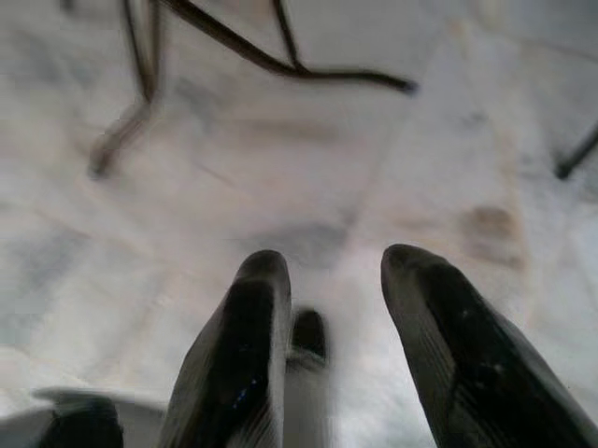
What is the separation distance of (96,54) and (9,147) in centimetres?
28.5

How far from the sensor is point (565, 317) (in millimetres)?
590

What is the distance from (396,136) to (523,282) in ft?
1.06

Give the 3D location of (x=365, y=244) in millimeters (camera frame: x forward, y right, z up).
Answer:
(647, 115, -36)

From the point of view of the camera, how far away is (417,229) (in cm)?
63.9

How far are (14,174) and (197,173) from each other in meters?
0.43

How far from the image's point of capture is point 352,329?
62.0cm

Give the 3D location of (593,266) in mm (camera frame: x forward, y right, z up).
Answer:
(596, 469, -68)

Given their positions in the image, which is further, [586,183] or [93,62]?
[93,62]

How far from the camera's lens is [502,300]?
0.61 metres

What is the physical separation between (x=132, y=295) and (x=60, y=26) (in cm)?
65.2

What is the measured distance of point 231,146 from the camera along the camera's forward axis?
2.566ft

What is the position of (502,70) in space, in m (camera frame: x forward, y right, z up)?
(0.755, 0.411, 0.310)

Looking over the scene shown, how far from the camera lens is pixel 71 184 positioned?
813 millimetres

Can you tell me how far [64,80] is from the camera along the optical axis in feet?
2.76

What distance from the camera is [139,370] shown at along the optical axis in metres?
0.66

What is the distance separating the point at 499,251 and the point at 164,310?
1.914 ft

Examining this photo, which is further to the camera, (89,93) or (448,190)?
(89,93)

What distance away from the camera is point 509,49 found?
78.2 cm

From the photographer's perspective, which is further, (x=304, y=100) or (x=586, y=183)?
(x=304, y=100)

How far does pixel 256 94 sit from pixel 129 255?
0.42m
